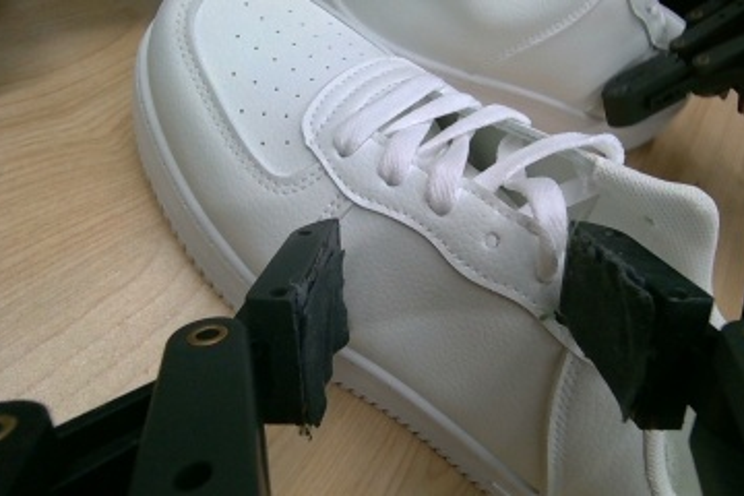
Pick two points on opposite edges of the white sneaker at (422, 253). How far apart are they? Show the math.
True span ≈ 10.0 cm
Edge pixels: (360, 392), (488, 108)
Span in pixels = √((488 - 360)² + (392 - 108)²) = 312 px
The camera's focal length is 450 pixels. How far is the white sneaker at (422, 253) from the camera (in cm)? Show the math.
Depth = focal length × true span / span in pixels = 450 × 10.0 / 312 = 14.4 cm
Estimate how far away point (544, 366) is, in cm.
10.3
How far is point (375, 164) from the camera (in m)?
0.127
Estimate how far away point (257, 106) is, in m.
0.135
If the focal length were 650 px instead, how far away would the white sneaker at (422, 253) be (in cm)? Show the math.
Depth = focal length × true span / span in pixels = 650 × 10.0 / 312 = 20.8 cm
